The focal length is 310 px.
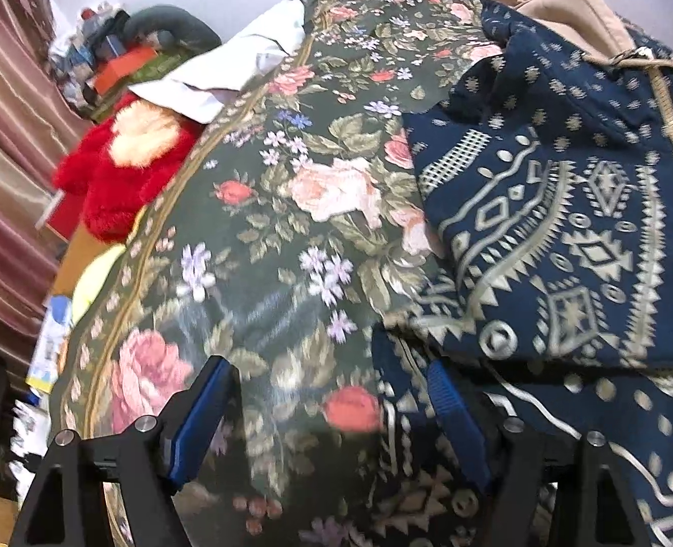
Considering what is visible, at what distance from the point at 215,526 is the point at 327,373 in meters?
0.08

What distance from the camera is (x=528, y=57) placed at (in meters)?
0.14

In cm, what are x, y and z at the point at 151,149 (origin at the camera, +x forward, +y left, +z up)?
(31.6, 23.0, 15.7)

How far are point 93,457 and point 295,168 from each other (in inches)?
6.86

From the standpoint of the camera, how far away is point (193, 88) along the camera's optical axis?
14.21 inches

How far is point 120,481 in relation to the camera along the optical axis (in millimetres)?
45

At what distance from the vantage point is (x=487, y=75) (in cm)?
16.3

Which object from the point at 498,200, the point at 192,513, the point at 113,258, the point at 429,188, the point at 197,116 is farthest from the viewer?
the point at 197,116

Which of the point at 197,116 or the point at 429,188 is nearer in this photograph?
the point at 429,188

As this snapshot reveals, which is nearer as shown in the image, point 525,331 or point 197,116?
point 525,331

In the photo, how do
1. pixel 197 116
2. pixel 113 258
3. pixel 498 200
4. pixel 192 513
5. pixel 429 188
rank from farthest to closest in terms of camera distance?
pixel 197 116
pixel 113 258
pixel 429 188
pixel 498 200
pixel 192 513

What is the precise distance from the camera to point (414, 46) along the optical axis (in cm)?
26.0

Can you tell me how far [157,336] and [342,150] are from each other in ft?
0.52

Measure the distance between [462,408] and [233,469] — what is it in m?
0.09

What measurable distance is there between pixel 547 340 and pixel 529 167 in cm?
11.2

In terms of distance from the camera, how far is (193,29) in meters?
0.97

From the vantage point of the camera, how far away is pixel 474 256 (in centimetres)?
12.2

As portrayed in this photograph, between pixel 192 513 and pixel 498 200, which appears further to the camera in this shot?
pixel 498 200

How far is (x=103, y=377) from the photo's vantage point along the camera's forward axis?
0.11 meters

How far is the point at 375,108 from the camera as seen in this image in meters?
0.23

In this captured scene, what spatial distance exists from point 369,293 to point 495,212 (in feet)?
0.24

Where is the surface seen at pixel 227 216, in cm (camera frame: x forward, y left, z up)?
(15.4, 5.6, 3.0)

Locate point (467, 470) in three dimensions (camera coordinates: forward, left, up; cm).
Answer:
(6.7, -3.7, -5.4)
